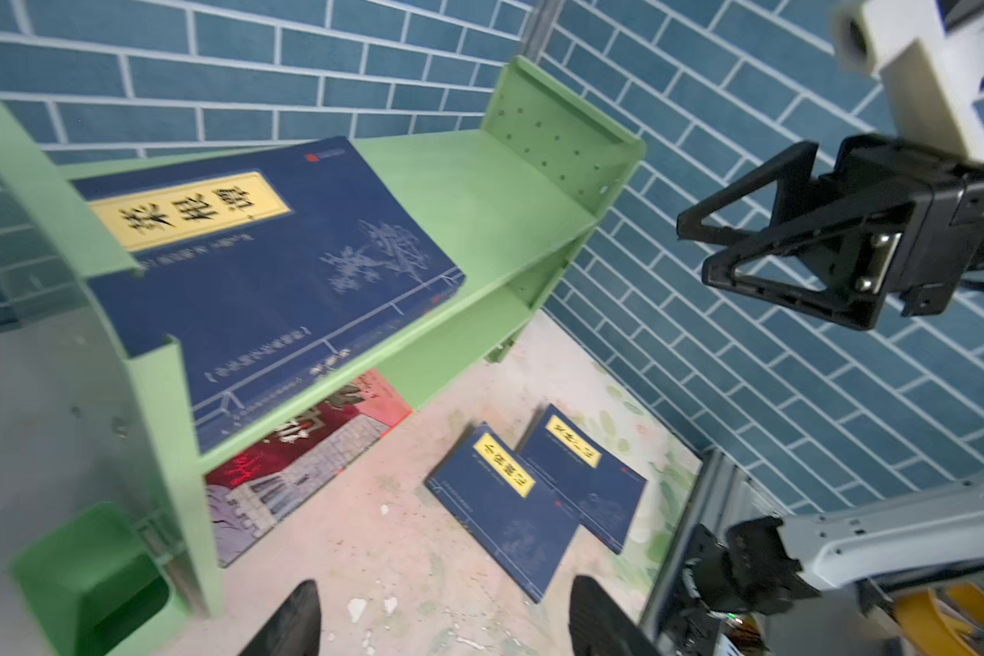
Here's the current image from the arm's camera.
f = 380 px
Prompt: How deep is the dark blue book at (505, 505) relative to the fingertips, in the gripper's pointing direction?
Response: 0.315 m

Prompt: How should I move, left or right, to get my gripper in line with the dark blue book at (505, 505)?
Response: Right

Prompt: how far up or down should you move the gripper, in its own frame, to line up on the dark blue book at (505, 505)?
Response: Down by 0.285 m

